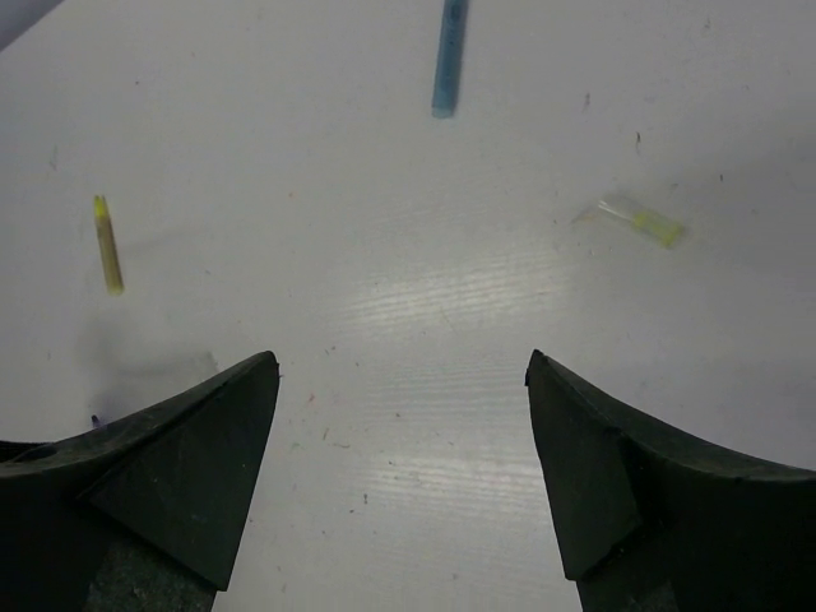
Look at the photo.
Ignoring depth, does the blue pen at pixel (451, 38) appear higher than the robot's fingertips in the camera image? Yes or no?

Yes

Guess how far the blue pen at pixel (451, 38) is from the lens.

Around 30.4 centimetres

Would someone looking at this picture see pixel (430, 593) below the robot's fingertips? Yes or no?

Yes

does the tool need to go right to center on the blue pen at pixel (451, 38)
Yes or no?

Yes

